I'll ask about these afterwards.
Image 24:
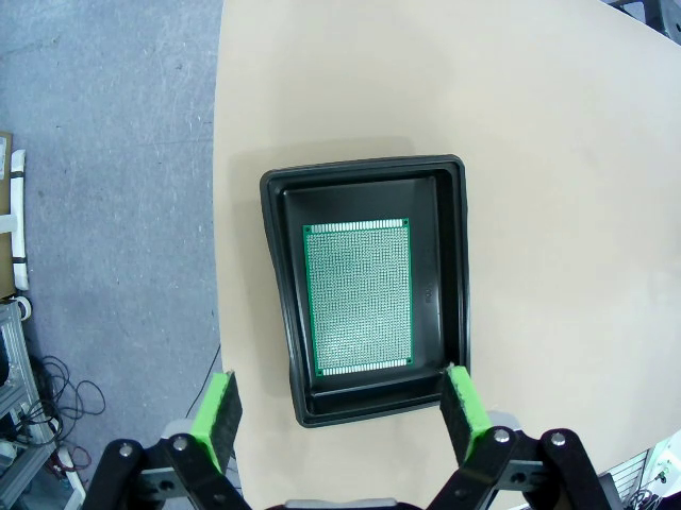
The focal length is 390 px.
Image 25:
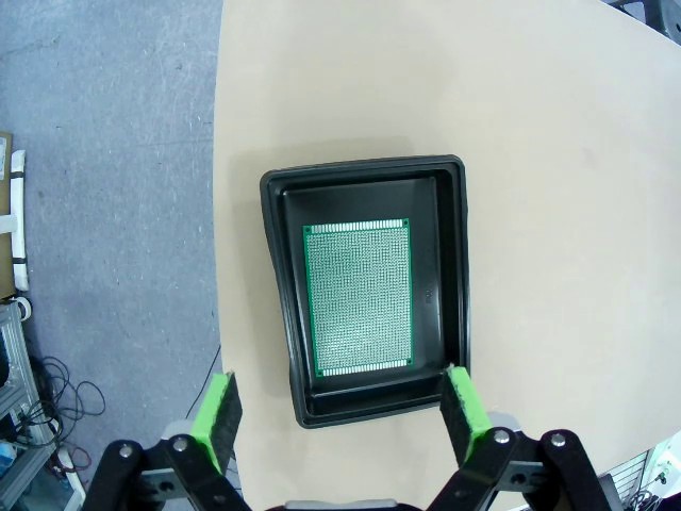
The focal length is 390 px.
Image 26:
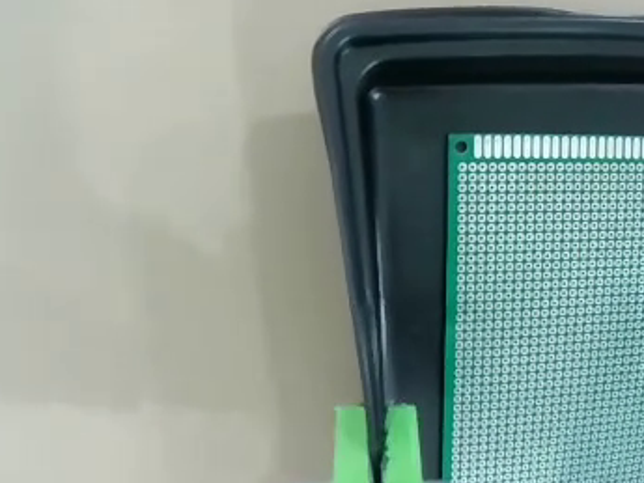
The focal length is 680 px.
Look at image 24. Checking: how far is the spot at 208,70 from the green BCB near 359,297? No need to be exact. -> Approximately 1014 mm.
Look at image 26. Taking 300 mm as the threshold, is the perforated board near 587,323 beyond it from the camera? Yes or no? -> no
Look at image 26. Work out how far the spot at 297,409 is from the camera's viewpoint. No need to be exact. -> It's 171 mm away.
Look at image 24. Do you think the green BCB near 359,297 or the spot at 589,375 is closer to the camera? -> The green BCB near 359,297 is closer to the camera.
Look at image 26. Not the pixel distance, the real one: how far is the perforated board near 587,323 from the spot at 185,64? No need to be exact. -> About 121 mm.
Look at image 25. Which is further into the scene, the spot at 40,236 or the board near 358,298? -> The spot at 40,236 is more distant.
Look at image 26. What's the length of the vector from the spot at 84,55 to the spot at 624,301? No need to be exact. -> approx 151 mm
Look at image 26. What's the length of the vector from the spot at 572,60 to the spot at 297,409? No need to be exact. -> Approximately 108 mm.
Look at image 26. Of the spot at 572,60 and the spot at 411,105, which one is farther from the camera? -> The spot at 411,105 is the more distant one.
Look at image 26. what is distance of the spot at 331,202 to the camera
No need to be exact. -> 161 mm or so.
